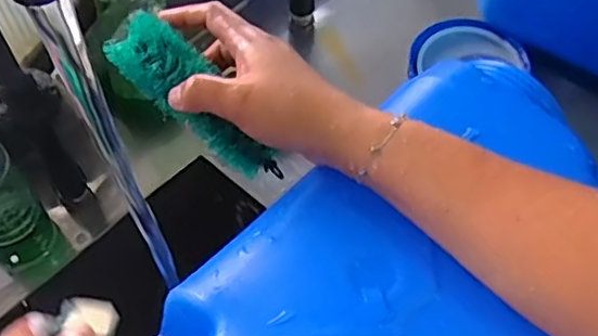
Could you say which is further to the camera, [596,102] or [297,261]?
[596,102]

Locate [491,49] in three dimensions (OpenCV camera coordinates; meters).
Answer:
(0.205, -0.127, 0.678)

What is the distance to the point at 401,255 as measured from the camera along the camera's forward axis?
365mm

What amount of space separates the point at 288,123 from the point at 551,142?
0.19m

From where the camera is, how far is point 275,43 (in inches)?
15.48

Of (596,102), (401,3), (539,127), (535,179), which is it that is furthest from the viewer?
(401,3)

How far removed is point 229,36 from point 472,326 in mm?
225

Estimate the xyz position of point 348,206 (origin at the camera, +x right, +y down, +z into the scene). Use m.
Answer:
(0.030, 0.023, 0.381)

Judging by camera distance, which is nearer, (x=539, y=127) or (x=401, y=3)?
(x=539, y=127)

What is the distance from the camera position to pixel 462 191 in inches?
13.17

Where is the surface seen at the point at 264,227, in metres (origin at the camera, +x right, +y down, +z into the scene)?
(-0.021, 0.036, 0.391)

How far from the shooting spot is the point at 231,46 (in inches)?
15.56

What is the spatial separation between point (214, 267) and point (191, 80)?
4.35 inches

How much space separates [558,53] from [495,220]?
0.39m

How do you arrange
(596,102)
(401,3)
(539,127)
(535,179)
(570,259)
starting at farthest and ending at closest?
(401,3)
(596,102)
(539,127)
(535,179)
(570,259)

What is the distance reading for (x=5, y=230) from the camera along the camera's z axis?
511 millimetres

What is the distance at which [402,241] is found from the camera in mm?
369

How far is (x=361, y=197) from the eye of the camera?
38.3 centimetres

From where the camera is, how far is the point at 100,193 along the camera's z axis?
0.63 meters

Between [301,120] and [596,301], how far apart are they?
0.18 metres

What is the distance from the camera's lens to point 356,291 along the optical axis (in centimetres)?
35.4

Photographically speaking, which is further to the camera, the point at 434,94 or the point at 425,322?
the point at 434,94

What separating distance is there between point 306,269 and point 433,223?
0.08 m
